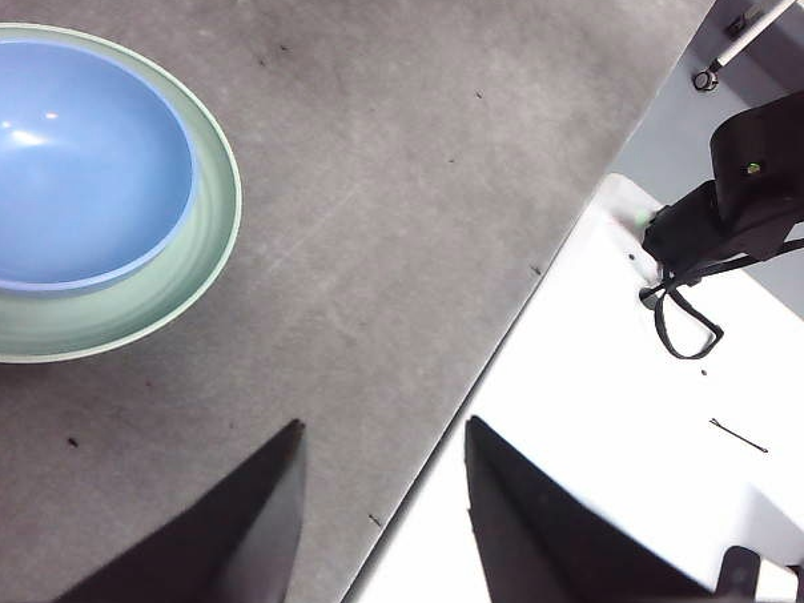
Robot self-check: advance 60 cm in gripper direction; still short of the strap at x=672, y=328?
nope

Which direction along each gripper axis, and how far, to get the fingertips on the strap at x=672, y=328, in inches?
8.9 in right, 4.9 in down and 13.2 in forward

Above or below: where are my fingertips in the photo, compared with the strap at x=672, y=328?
below

